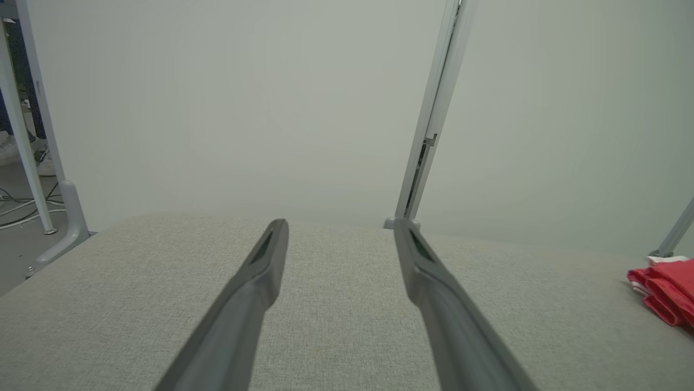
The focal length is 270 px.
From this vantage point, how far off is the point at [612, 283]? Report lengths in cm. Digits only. 39.6
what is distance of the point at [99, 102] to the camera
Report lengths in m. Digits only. 0.620
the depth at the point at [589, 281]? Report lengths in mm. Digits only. 391
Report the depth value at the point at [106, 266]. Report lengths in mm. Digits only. 292
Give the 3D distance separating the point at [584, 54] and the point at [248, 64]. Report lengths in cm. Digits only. 84.3
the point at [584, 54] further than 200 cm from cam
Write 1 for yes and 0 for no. 0
